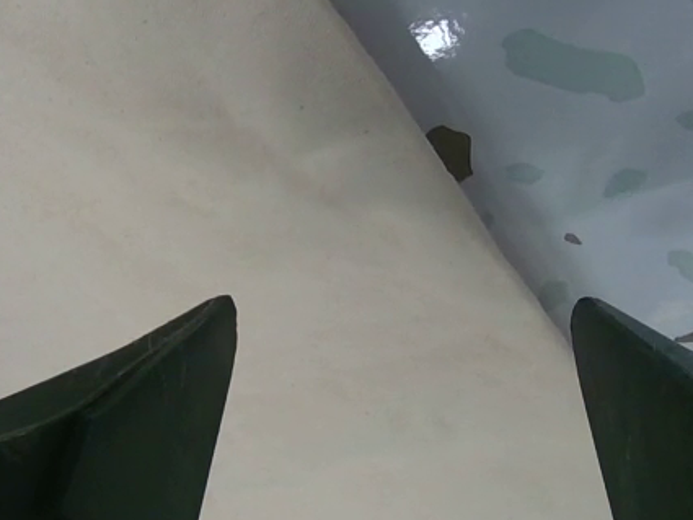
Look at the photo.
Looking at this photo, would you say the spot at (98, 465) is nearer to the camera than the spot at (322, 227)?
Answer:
Yes.
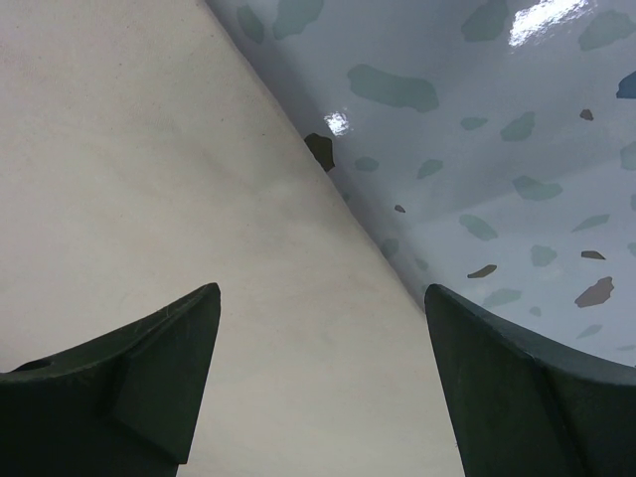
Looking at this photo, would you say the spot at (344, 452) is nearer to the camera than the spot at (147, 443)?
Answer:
No.
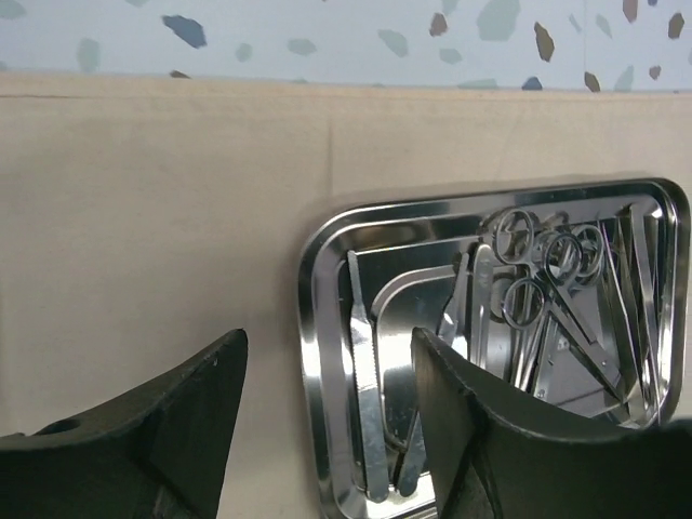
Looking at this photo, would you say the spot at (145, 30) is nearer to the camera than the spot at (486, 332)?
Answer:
Yes.
